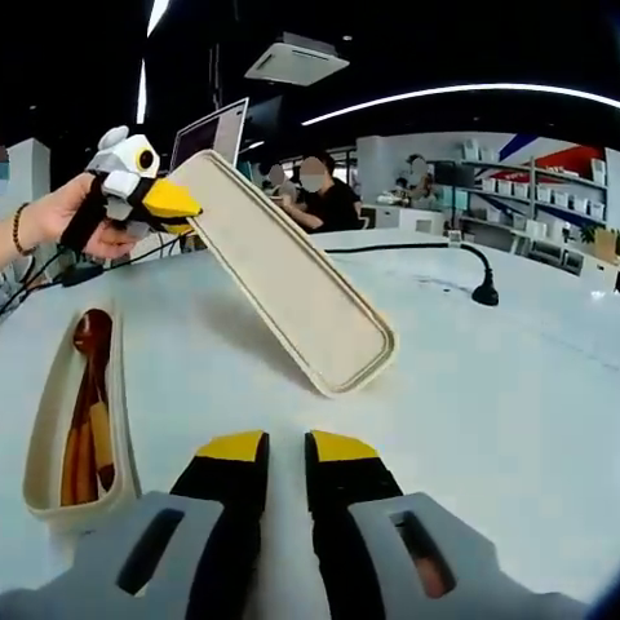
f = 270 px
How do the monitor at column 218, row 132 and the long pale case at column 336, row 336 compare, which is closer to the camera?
the long pale case

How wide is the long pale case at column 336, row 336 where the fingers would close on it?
around 5.4 cm

